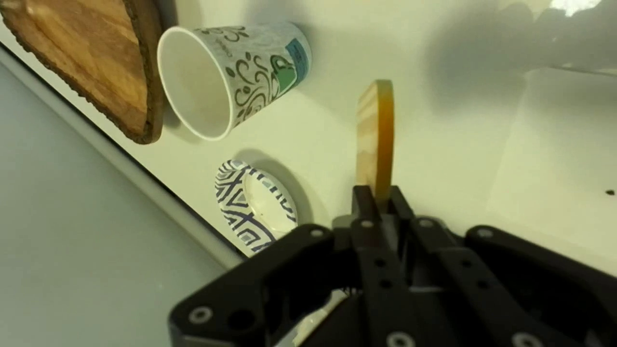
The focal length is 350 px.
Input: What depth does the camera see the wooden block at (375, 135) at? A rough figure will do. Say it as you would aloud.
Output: fifteen centimetres
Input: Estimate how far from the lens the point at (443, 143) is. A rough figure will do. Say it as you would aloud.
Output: twenty-nine centimetres
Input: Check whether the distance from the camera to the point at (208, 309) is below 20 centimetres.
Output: yep
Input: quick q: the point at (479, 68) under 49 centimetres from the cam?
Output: yep
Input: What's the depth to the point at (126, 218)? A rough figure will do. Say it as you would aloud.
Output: seventy-three centimetres
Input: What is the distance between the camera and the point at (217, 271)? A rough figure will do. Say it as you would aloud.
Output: sixty-nine centimetres
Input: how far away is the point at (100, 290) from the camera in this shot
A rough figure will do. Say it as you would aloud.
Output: sixty-three centimetres
